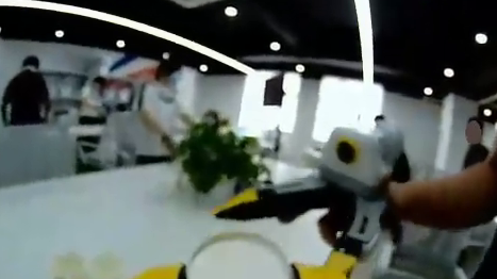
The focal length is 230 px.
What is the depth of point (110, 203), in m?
0.728
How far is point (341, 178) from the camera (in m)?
0.216
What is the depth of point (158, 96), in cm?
167.5
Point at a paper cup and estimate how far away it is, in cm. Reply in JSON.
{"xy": [238, 274], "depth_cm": 9.7}
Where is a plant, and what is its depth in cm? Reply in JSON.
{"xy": [213, 154], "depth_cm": 78.0}
